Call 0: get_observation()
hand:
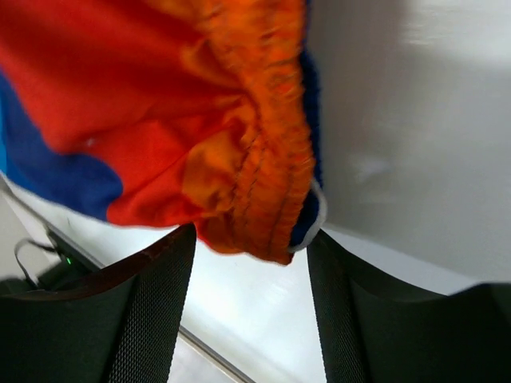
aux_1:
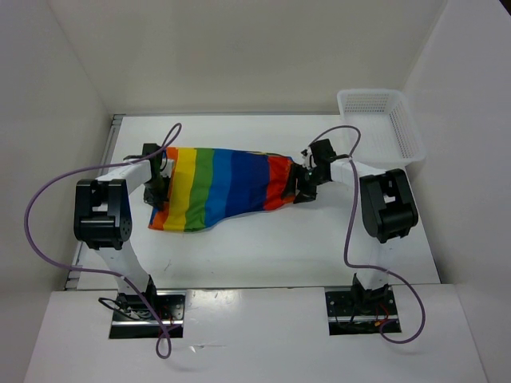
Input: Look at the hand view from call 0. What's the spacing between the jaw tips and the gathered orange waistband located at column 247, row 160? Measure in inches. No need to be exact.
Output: Measured from the fingertips, the gathered orange waistband located at column 247, row 160 is 2 inches away.
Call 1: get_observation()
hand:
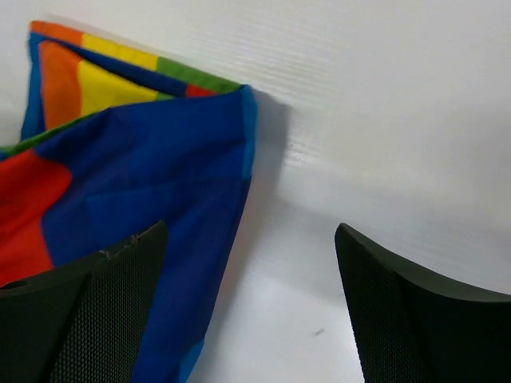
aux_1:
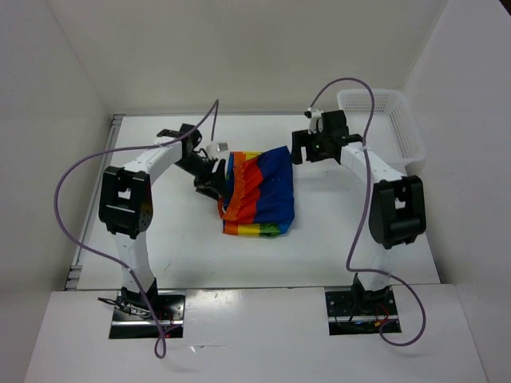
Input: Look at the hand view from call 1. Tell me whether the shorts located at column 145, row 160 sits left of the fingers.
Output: Yes
